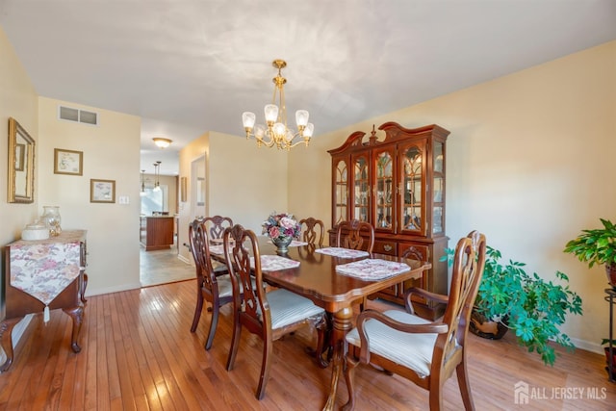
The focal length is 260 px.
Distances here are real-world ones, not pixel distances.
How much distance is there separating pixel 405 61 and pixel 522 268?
85.4 inches

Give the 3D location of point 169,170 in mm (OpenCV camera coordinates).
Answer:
(-4802, -1205, 9039)

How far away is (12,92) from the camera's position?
2.16 meters

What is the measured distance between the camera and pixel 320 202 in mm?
4469

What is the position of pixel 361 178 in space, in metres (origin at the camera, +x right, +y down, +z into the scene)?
(0.68, -0.35, 3.33)

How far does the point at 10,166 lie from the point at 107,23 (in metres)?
1.44

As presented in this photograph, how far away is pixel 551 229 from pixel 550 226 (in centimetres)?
3

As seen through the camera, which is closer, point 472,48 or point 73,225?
point 472,48

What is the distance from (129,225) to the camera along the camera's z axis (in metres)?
3.60

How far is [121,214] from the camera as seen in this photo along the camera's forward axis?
3.55m

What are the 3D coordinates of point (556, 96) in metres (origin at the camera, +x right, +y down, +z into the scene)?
(2.14, -0.93, 2.23)

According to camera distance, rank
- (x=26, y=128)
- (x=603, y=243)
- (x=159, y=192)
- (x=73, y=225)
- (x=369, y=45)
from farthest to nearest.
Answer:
(x=159, y=192) → (x=73, y=225) → (x=26, y=128) → (x=369, y=45) → (x=603, y=243)

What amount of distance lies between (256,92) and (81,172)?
247 cm

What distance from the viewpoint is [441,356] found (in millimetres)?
1118

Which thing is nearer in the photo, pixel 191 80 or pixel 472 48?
pixel 472 48

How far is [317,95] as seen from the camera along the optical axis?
116 inches

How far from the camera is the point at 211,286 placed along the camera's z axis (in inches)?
83.6

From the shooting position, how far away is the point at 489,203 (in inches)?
103

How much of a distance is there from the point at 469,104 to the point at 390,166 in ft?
3.32

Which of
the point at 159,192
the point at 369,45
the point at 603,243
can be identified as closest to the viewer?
the point at 603,243

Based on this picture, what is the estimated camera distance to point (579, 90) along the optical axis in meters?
2.12

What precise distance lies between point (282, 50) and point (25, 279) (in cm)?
255

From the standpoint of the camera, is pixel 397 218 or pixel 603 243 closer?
pixel 603 243
